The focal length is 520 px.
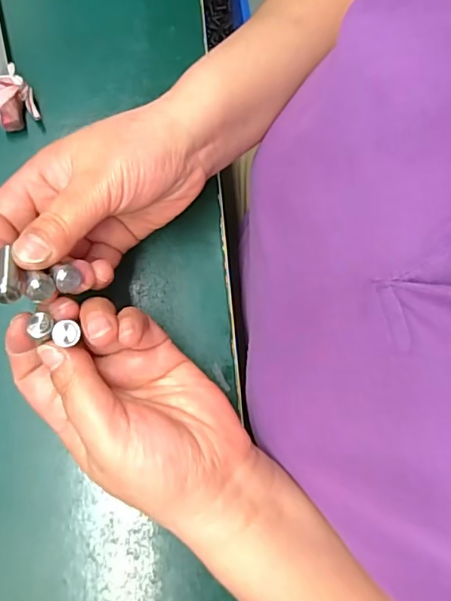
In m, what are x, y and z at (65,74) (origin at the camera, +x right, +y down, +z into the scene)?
(-0.107, -0.150, 0.317)

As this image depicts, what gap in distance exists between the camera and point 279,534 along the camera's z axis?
0.245 metres

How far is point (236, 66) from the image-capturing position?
0.863 ft

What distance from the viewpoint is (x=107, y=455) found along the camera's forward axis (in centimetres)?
21.8

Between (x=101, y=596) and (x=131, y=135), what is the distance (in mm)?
234

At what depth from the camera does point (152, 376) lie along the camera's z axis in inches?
10.01

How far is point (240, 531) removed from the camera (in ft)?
0.786

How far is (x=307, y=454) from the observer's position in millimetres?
250

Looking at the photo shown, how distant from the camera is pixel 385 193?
0.722 feet

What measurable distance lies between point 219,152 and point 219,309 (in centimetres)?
9.3

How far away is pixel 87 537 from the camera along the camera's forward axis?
0.942 ft

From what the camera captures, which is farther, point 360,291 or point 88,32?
point 88,32

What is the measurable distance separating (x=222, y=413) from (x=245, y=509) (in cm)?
4.1

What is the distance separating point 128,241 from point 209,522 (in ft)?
0.462

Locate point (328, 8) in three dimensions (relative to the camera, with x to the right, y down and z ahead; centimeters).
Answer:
(5.9, -16.9, 28.4)

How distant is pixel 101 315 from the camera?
222 millimetres

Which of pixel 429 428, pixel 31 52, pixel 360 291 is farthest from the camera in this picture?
pixel 31 52

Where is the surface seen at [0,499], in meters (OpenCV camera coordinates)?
(-0.123, 0.106, 0.286)

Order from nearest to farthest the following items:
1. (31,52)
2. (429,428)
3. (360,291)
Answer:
(429,428)
(360,291)
(31,52)

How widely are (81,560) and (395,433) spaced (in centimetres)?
17.8

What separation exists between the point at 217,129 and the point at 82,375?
13.9 centimetres

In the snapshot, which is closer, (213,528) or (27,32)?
(213,528)

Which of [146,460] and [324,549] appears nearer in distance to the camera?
[146,460]
